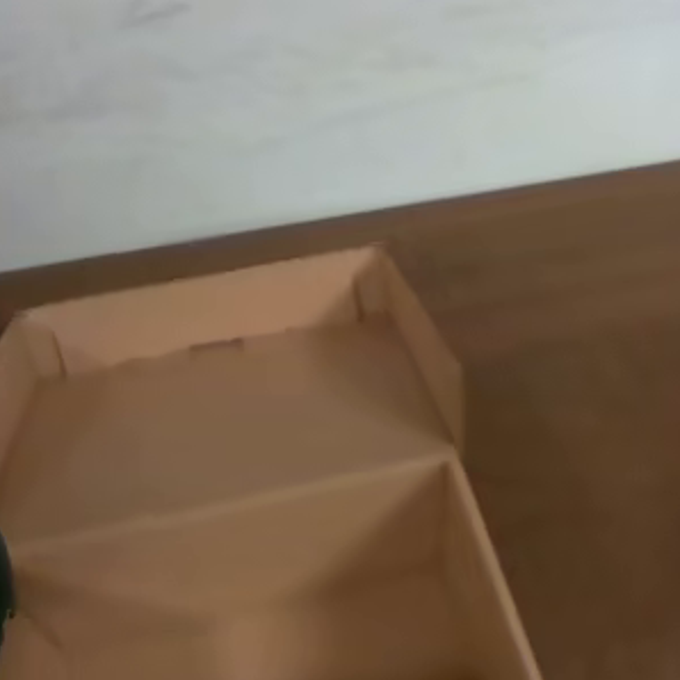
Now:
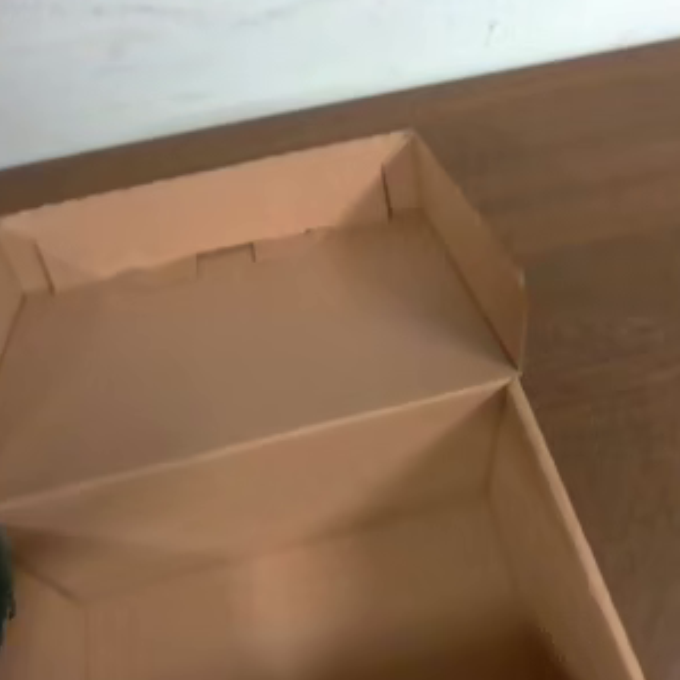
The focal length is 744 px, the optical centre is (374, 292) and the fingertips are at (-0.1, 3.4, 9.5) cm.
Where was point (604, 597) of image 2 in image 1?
[525, 648]
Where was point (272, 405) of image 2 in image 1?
[250, 473]
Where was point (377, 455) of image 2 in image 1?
[339, 524]
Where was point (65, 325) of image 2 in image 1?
[75, 404]
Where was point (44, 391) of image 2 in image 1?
[54, 459]
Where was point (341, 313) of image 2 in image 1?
[312, 399]
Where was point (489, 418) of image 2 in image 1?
[436, 494]
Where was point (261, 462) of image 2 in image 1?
[239, 522]
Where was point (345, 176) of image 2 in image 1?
[321, 284]
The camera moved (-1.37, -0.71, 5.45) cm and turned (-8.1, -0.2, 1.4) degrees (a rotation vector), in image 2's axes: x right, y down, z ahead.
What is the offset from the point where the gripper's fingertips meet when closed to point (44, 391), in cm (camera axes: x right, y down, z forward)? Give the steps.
Same point in image 1: (54, 459)
Lens distortion: small
Without the rotation = (54, 459) rotated by (8.1, 0.2, -1.4) degrees = (67, 359)
Disparity in y = 359 - 391 = -32 px
Pixels from centre = 359 - 292 = 67 px
Depth = (focal length * move down - pixels from centre * move ahead) / disparity = (744 * (-0.71) - 67 * 5.45) / (-32) = (-528.24 - 365.15) / (-32) = -893.39 / (-32) = 27.9 cm
Right of the camera = (x - centre x) * depth / focal length = (44 - 374) * 27.9 / 744 = -12.4 cm
Down from the camera = (y - centre y) * depth / focal length = (391 - 292) * 27.9 / 744 = 3.7 cm
From the fingertips = (right, down, depth) - fingertips = (-12.4, 3.7, 27.9) - (-0.1, 3.4, 9.5) = (-12.3, 0.3, 18.4) cm
If I closed now, would that point be between the fingertips? no
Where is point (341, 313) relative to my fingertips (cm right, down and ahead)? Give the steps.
Same point in image 1: (312, 399)
Lens distortion: small
Without the rotation = (312, 399) rotated by (8.1, 0.2, -1.4) degrees = (317, 295)
Disparity in x = 317 - 341 = -24 px
Pixels from centre = 317 - 374 = -57 px
Depth = (focal length * move right - pixels from centre * move ahead) / disparity = (744 * (-1.37) - (-57) * 5.45) / (-24) = (-1019.28 - (-310.65)) / (-24) = -708.63 / (-24) = 29.5 cm
Right of the camera = (x - centre x) * depth / focal length = (341 - 374) * 29.5 / 744 = -1.3 cm
Down from the camera = (y - centre y) * depth / focal length = (313 - 292) * 29.5 / 744 = 0.8 cm
From the fingertips = (right, down, depth) - fingertips = (-1.3, 0.8, 29.5) - (-0.1, 3.4, 9.5) = (-1.2, -2.6, 20.0) cm
If I closed now, would that point be between the fingertips? no
